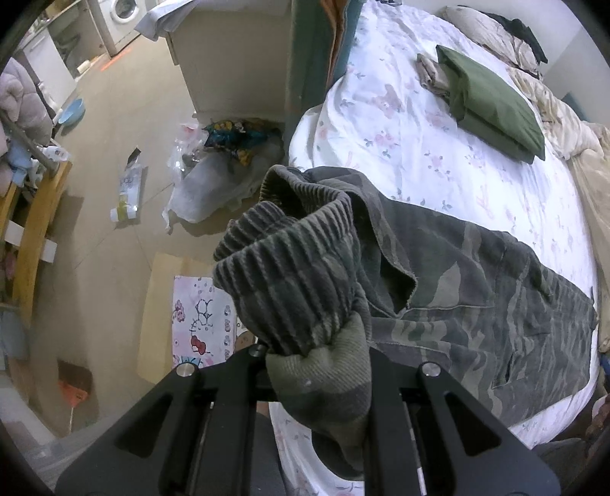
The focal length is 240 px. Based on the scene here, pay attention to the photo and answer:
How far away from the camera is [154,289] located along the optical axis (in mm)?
517

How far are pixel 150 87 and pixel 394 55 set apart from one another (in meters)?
1.278

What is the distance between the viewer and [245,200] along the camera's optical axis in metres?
0.720

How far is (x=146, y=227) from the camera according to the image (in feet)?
2.235

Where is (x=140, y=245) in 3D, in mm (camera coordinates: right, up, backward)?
(-567, -4, -662)

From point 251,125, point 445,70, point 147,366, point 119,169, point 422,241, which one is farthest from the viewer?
point 119,169

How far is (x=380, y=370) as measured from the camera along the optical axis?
0.223ft

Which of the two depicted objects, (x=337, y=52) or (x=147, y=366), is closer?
(x=337, y=52)

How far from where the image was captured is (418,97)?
0.314 meters

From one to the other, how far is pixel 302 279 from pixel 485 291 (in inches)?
9.95

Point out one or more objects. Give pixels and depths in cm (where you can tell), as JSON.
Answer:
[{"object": "patterned mat", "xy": [191, 313], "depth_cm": 49.5}, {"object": "camouflage pants", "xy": [477, 298], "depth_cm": 20.5}, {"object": "folded green garment", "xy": [492, 103]}, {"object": "white flowered bed sheet", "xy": [419, 153], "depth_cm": 29.0}, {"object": "wooden rack", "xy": [31, 214]}]

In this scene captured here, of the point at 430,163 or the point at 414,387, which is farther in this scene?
the point at 430,163

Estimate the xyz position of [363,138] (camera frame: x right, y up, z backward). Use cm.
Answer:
(7.6, 13.8, -27.8)

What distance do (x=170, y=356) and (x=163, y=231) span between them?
1.359 ft

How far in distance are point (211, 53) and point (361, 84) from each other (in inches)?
16.58

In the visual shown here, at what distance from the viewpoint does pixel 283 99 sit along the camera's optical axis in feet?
1.843

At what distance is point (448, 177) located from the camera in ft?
0.940

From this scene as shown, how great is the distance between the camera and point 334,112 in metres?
0.280
